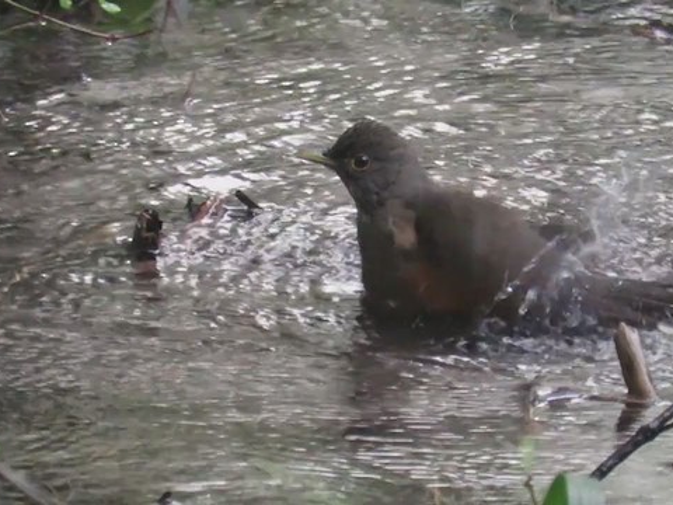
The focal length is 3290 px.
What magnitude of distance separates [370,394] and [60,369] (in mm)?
685

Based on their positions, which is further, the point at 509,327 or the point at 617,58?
the point at 617,58

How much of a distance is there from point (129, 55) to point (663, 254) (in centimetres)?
390

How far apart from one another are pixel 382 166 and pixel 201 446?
2786mm

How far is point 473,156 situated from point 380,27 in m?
2.93

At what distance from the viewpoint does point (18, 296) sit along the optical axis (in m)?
8.08

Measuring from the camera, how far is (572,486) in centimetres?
417

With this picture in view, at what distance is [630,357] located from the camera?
6.73 metres

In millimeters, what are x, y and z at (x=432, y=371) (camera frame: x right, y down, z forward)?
(216, 266, 7400)

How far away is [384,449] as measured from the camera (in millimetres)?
6175

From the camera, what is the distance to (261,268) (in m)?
8.64

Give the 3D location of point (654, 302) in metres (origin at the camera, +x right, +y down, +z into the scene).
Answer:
(0.78, 0.12, 8.10)

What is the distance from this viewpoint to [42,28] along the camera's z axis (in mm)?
13077

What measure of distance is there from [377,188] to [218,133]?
187 cm

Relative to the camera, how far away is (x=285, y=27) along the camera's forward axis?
518 inches

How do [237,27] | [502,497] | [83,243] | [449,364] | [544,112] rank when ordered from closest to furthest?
[502,497] → [449,364] → [83,243] → [544,112] → [237,27]

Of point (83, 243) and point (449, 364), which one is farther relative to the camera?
point (83, 243)

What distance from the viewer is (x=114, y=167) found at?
10.0m

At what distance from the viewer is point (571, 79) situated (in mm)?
11640

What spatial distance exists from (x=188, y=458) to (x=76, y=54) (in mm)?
6505

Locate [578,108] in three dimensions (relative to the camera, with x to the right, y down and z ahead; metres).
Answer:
(0.81, -0.48, 11.05)

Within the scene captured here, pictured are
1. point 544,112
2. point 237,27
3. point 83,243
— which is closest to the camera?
point 83,243

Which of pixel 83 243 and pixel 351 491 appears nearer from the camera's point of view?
pixel 351 491
